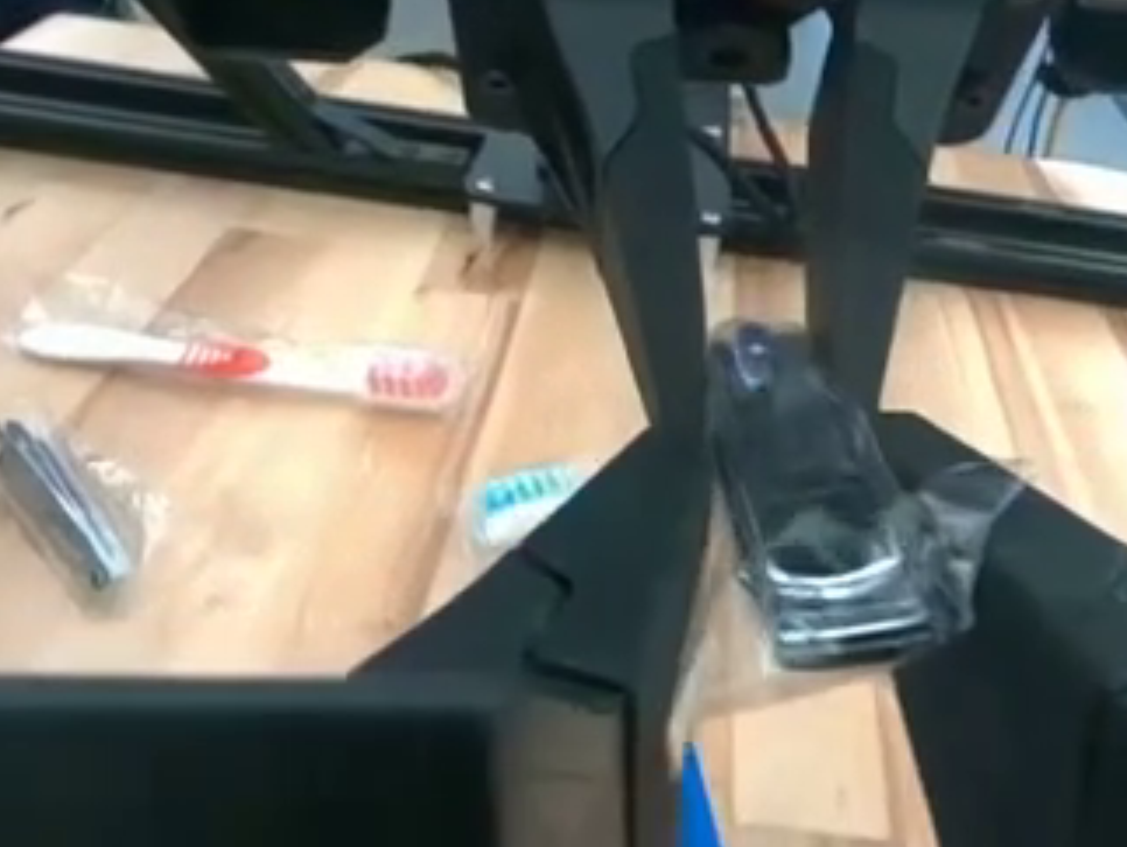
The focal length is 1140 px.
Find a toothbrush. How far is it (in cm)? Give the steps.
Position in the image: (372, 372)
Edges: (18, 348), (461, 382)
Size in the image = √((461 − 18)² + (382 − 348)²) = 444 px
Physical size ≈ 16.0 cm
Distance = focal length × physical size / size in the image = 1140 × 16.0 / 444 = 41.1 cm
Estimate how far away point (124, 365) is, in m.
0.411
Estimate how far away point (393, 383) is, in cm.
41.3
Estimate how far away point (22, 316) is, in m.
0.427
